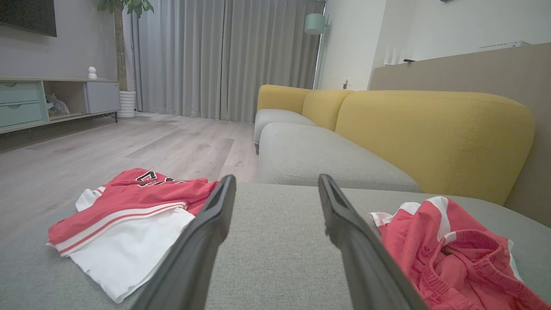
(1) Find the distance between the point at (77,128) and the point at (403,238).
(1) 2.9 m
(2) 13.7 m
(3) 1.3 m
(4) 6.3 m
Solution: (1)
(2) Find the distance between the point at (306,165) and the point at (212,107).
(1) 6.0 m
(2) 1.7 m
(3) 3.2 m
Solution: (3)
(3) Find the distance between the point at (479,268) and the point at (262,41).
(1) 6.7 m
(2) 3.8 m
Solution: (2)
